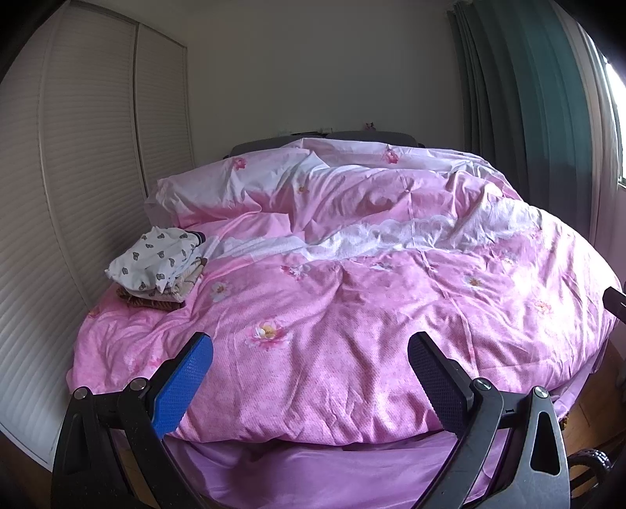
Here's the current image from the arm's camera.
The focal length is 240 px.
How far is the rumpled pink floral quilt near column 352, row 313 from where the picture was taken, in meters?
I'd say 0.407 meters.

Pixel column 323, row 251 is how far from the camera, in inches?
I'd estimate 24.7 inches.

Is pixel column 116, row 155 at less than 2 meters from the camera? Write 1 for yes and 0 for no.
1

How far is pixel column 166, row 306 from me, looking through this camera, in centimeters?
Roughly 49.5 centimeters from the viewpoint.

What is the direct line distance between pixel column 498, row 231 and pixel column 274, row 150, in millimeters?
Estimated: 830 millimeters.

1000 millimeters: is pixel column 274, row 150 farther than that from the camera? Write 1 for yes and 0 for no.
0

